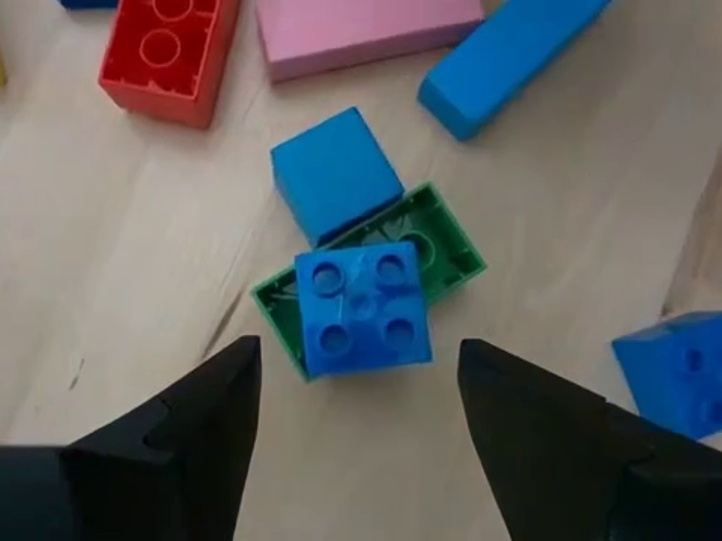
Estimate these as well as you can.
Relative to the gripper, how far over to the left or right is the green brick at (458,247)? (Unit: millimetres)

36 to the right

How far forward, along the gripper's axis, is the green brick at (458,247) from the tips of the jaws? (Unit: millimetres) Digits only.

44

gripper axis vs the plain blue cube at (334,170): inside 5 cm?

yes

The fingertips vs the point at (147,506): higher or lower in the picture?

higher

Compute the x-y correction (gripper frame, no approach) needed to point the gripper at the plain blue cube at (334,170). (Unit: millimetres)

1 to the left; 36 up

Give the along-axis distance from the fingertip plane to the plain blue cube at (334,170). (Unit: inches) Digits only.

1.8

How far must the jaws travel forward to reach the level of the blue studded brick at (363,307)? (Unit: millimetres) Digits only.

16

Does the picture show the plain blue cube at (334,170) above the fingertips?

yes

